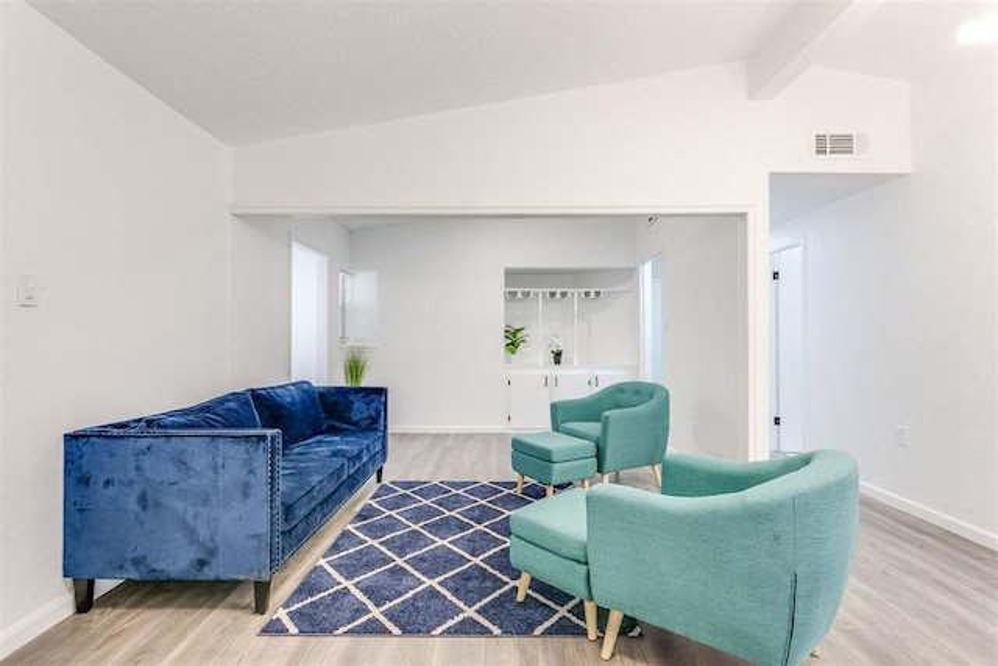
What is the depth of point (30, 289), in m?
1.848
